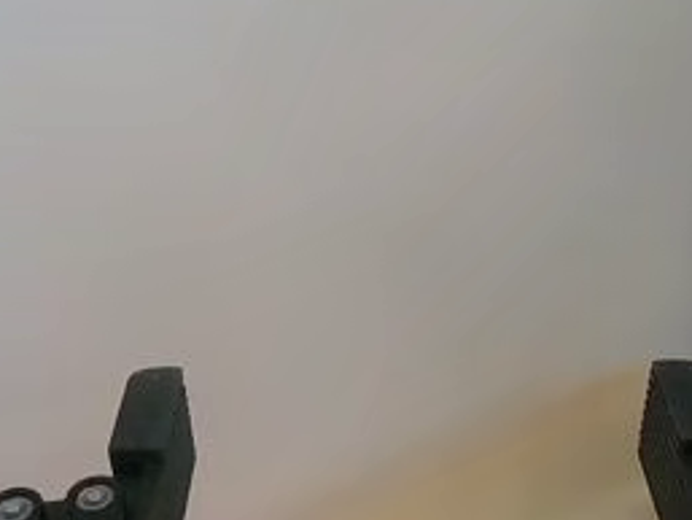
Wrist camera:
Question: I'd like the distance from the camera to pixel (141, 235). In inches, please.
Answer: I'd say 16.7 in.

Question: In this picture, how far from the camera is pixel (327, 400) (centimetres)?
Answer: Looks like 50.7 cm.

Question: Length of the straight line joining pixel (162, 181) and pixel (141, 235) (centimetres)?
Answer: It comes to 2.3 cm.

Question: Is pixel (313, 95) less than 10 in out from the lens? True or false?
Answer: False.

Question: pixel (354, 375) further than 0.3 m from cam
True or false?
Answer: True.

